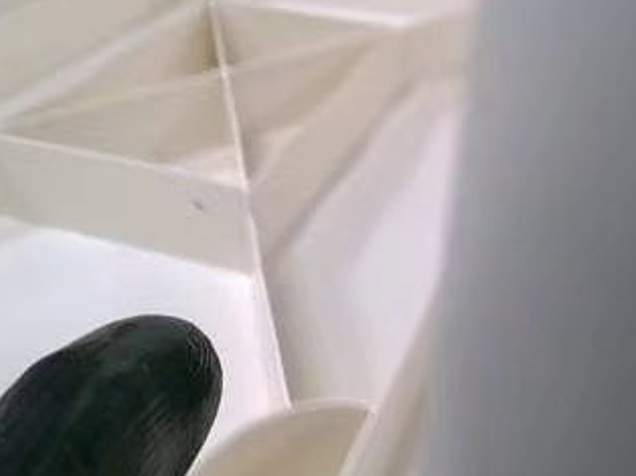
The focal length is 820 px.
Operator: So how far away from us is the point at (614,150) in this picture?
Robot: 0.051 m
Operator: Please tell me the depth of the point at (185,448) as seen from the camera.
Robot: 0.085 m
Operator: If I'm looking through this camera, how far away is the point at (562,148)?
Robot: 0.078 m
Operator: What's the camera's distance to the point at (45,375)?
Robot: 0.078 m
Operator: What's the z-distance of the point at (555,250) from the camera?
Robot: 0.077 m
Operator: Camera-to-point at (152,444) range?
Robot: 0.079 m
Operator: I'd like to know the distance between the point at (185,448) and the point at (152,444).
Robot: 0.007 m
Operator: Checking: how far is the point at (120,432) from my camera right now?
Robot: 0.075 m
